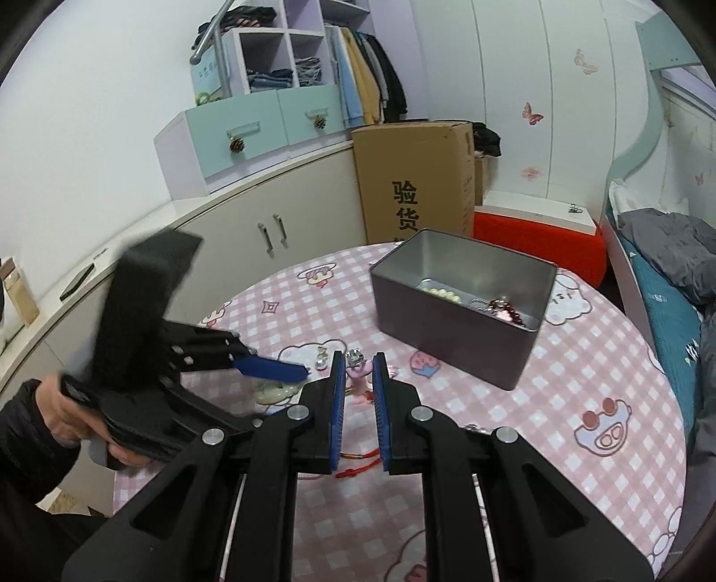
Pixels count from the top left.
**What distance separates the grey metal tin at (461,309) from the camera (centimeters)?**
17.7 centimeters

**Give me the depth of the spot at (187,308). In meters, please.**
0.659 meters

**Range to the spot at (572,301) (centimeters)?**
23.2 centimeters

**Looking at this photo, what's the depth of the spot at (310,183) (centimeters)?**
93.3 centimeters

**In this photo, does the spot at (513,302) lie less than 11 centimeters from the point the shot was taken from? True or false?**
false

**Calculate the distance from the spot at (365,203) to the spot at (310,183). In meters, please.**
0.316 meters

